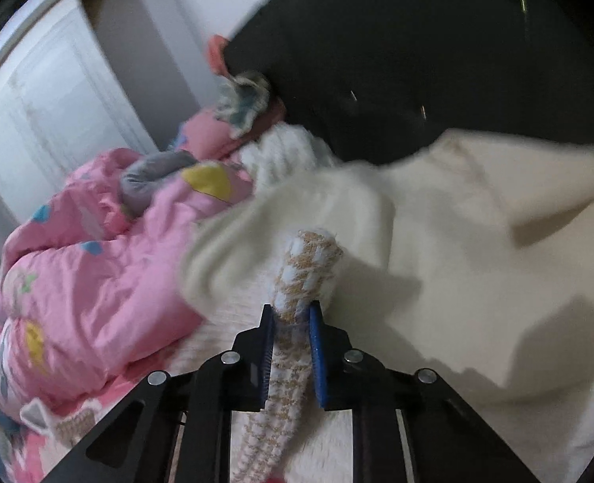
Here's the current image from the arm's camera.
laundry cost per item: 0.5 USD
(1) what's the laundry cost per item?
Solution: It's 0.5 USD per item.
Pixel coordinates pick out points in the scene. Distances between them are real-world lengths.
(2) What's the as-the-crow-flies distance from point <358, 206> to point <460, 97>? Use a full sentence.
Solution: The Euclidean distance from point <358, 206> to point <460, 97> measures 7.8 inches.
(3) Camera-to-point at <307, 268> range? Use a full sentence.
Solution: In camera coordinates, the point at <307, 268> has a depth of 4.7 inches.
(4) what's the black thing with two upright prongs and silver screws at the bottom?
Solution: It's the robot's gripper.
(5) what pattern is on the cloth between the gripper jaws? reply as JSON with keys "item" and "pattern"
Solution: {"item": "cloth between the gripper jaws", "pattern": "tan and white checks"}
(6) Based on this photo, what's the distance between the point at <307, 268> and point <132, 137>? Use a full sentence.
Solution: Between the point at <307, 268> and point <132, 137>, the distance is 79.9 inches.
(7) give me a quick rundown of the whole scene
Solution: A black two-jaw gripper is at the bottom, with a piece of fabric between its jaws. Behind it is a pile of cream cloth, with heaped pink bedding to the left. A dark panel fills the upper right, and there's a pale door or panel at the upper left.
